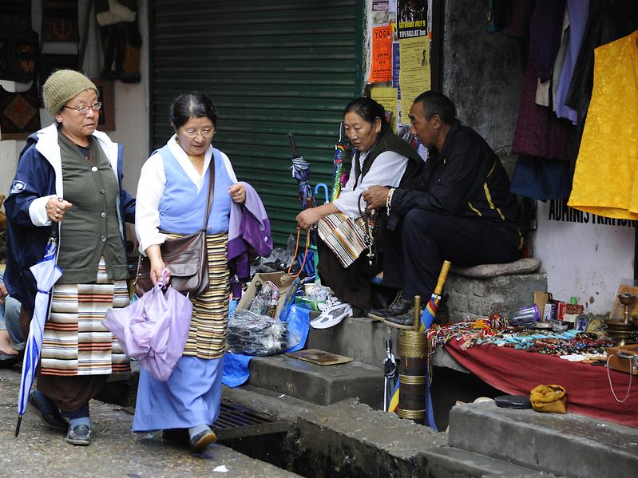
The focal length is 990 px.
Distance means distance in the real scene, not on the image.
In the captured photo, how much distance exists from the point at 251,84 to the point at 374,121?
2461 mm

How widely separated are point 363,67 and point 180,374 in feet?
11.3

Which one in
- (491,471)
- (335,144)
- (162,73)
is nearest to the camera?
(491,471)

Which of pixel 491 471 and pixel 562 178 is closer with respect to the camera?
pixel 491 471

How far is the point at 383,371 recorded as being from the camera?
6.24 meters

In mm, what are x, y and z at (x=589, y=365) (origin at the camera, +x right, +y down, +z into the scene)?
(1379, 643, 5054)

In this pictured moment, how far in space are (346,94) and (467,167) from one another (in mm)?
1826

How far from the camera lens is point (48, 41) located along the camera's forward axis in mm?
10555

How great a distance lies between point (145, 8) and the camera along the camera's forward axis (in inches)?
384

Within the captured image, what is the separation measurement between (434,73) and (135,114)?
4.20 metres

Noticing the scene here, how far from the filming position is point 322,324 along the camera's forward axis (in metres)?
6.62

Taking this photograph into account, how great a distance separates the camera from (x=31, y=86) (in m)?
10.7

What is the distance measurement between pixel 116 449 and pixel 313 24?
166 inches

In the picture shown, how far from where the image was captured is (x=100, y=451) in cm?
499

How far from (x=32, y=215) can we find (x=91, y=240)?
1.09 ft

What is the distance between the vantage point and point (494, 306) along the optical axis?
244 inches

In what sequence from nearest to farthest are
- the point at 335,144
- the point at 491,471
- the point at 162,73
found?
the point at 491,471 → the point at 335,144 → the point at 162,73

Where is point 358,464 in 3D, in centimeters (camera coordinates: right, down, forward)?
(21, 119, 521)

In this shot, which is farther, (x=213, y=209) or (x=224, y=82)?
(x=224, y=82)

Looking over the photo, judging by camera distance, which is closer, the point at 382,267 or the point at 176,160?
the point at 176,160

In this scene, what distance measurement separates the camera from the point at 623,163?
5.62 meters

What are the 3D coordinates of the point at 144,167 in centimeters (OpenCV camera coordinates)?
(-88, -36, 494)

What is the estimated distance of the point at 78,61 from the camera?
34.5 ft
